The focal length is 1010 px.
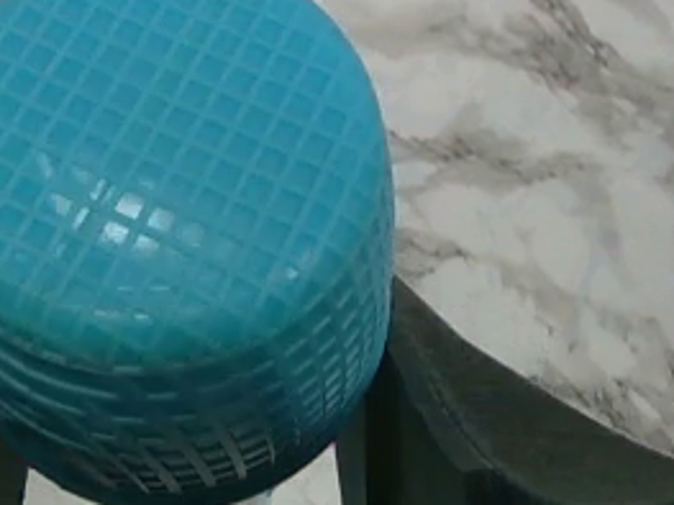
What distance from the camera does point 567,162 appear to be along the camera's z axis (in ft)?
1.533

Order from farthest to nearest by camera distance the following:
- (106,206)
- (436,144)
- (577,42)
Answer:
(577,42), (436,144), (106,206)

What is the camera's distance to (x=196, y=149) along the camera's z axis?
0.234 ft

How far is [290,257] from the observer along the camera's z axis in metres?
0.071

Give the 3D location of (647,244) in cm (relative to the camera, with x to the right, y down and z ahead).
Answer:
(14.0, -0.5, 47.7)

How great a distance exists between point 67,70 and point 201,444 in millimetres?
31

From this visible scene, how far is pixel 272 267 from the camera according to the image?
70 millimetres

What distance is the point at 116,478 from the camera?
85mm

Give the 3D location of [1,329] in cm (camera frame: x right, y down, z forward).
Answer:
(-2.4, 0.6, 7.2)

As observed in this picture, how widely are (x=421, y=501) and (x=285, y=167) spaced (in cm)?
3.0

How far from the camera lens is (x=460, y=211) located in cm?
44.3

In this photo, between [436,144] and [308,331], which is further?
[436,144]

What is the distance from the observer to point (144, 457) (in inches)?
3.18

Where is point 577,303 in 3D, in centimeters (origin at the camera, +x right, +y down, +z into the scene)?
(10.4, 2.1, 45.8)

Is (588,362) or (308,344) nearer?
(308,344)

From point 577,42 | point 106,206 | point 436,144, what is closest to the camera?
point 106,206

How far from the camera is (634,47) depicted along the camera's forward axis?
0.491 m

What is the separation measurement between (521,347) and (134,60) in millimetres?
387

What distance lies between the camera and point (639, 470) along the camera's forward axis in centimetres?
7.4

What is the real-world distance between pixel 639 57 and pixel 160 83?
0.454m

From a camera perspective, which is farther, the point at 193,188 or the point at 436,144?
the point at 436,144

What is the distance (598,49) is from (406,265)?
148mm
